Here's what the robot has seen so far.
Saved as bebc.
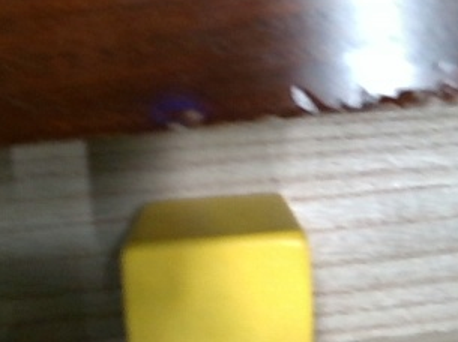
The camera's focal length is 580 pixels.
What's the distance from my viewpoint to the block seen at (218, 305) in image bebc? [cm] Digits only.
16.4
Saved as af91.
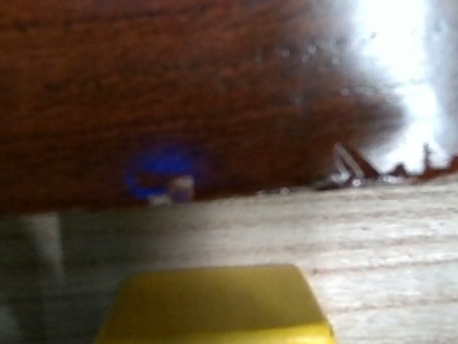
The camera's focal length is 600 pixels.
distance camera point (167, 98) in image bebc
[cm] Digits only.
10.9
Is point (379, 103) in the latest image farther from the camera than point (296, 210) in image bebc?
No
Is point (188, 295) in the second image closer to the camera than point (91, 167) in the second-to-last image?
Yes
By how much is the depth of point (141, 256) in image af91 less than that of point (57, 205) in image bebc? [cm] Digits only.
3.4
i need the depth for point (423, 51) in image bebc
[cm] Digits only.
10.9
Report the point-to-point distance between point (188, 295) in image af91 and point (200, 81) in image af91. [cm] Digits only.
8.3
